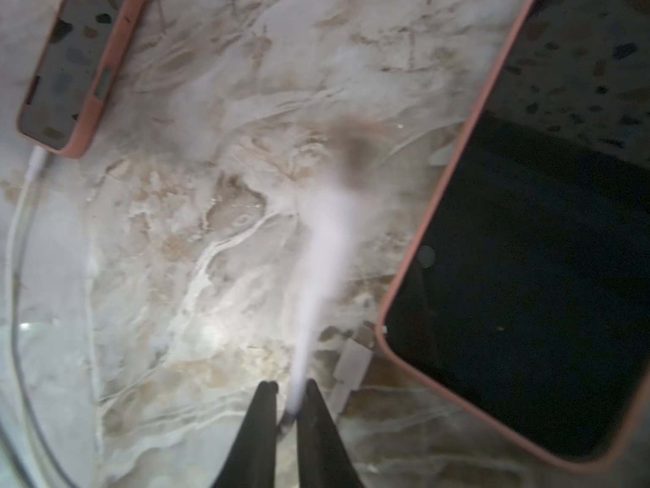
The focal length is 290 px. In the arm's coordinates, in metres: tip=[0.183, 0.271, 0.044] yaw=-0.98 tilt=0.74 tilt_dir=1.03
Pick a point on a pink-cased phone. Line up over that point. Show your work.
Pink-cased phone: at (597, 464)
Spot straight below the gripper: (314, 372)
Gap right in the image ≈ 0.087 m
Gap up in the image ≈ -0.014 m
Image right, in the arm's axes = (cos(yaw), sin(yaw)) = (cos(-0.98), sin(-0.98)) = (0.557, -0.830)
Image up, in the arm's axes = (-sin(yaw), cos(yaw)) = (0.830, 0.557)
Move = gap right × image right + gap up × image up = 0.087 × (0.557, -0.830) + (-0.014) × (0.830, 0.557) = (0.037, -0.080) m
Goal = tip + move = (0.183, 0.271) + (0.037, -0.080) = (0.220, 0.191) m
Length of the move = √(0.037² + (-0.080)²) = 0.088 m
Lined up before the move (within 0.02 m)? 0.088 ≥ 0.02, so no
